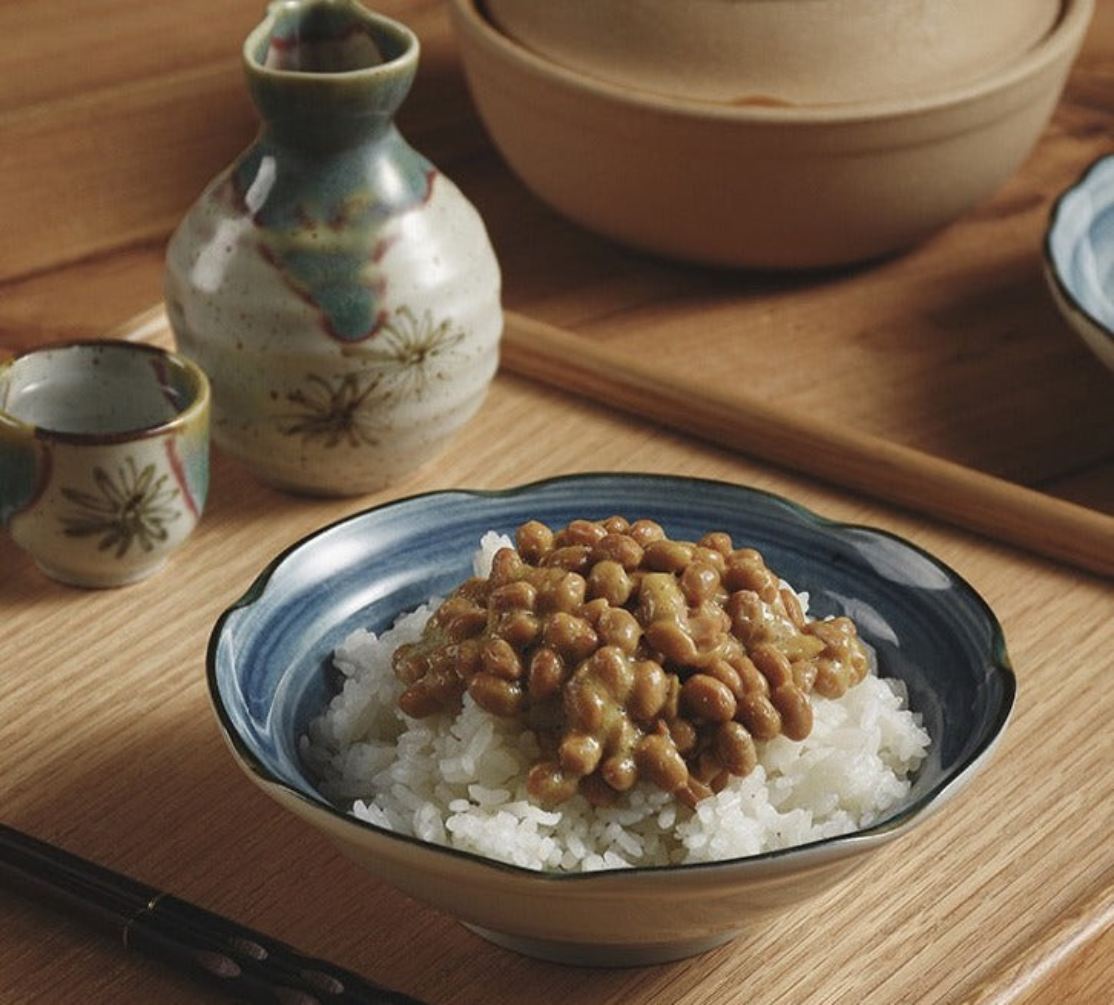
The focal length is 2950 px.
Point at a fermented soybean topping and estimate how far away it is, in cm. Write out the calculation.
Position in the image: (629, 655)
Edges: (404, 646), (864, 669)
Apparent size = sqrt((864 - 404)^2 + (669 - 646)^2) = 461 px
True size: about 8.9 cm
Depth = focal length * true size / apparent size = 2950 * 8.9 / 461 = 57.0 cm
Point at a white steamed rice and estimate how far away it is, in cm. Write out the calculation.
Position in the image: (579, 833)
Edges: (303, 751), (906, 792)
Apparent size = sqrt((906 - 303)^2 + (792 - 751)^2) = 604 px
True size: about 11.7 cm
Depth = focal length * true size / apparent size = 2950 * 11.7 / 604 = 57.1 cm
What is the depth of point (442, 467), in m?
0.733
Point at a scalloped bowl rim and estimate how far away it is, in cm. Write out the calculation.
Position in the image: (654, 872)
Edges: (212, 682), (1004, 724)
Apparent size = sqrt((1004 - 212)^2 + (724 - 682)^2) = 793 px
True size: about 14.5 cm
Depth = focal length * true size / apparent size = 2950 * 14.5 / 793 = 53.9 cm
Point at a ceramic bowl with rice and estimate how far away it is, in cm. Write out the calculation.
Position in the image: (637, 836)
Edges: (220, 714), (999, 732)
Apparent size = sqrt((999 - 220)^2 + (732 - 714)^2) = 779 px
True size: about 15.3 cm
Depth = focal length * true size / apparent size = 2950 * 15.3 / 779 = 57.9 cm
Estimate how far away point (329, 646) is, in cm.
62.0
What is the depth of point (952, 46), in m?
0.798
